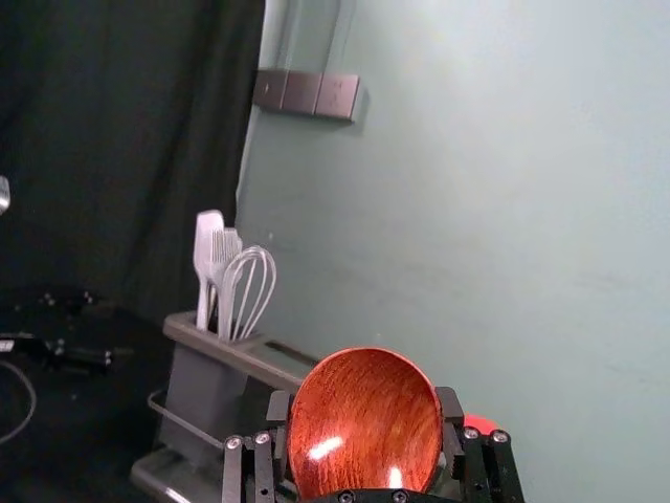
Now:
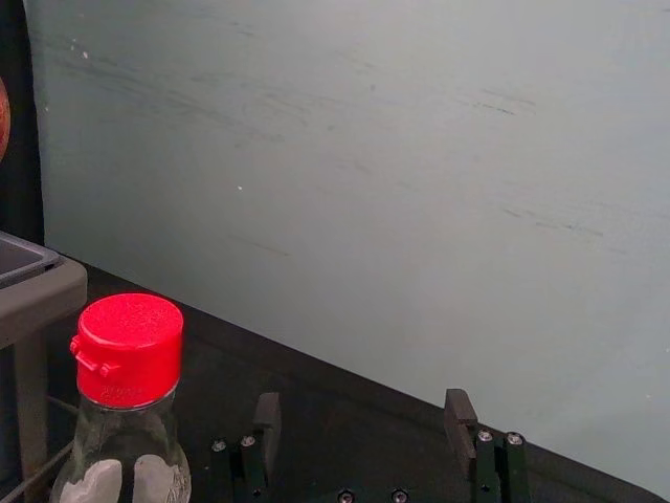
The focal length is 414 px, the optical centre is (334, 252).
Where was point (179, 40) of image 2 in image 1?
[342, 229]
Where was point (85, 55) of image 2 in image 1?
[270, 235]
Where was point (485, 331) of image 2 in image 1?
[603, 477]
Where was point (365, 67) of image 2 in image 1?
[484, 253]
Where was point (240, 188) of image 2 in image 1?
[379, 336]
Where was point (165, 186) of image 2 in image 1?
[317, 331]
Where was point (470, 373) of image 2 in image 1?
out of view
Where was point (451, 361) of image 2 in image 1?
out of view
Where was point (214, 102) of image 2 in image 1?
[364, 271]
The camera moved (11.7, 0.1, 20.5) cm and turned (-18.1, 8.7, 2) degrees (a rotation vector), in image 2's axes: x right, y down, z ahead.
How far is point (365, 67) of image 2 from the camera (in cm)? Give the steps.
Same point in image 1: (484, 253)
Lens distortion: small
Without the rotation = (484, 253) rotated by (18.1, -8.7, -2) degrees = (419, 116)
Disparity in x = 419 - 365 = 54 px
Pixels from centre = 419 - 334 = 85 px
Depth = (focal length * move right - pixels from centre * move ahead) / disparity = (414 * 11.7 - 85 * 20.5) / 54 = (4843.8 - 1742.5) / 54 = 3101.3 / 54 = 57.4 cm
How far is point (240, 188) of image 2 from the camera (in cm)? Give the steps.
Same point in image 1: (379, 336)
Lens distortion: small
Without the rotation = (379, 336) rotated by (18.1, -8.7, -2) degrees = (316, 203)
Disparity in x = 316 - 240 = 76 px
Pixels from centre = 316 - 334 = -18 px
Depth = (focal length * move right - pixels from centre * move ahead) / disparity = (414 * 11.7 - (-18) * 20.5) / 76 = (4843.8 - (-369)) / 76 = 5212.8 / 76 = 68.6 cm
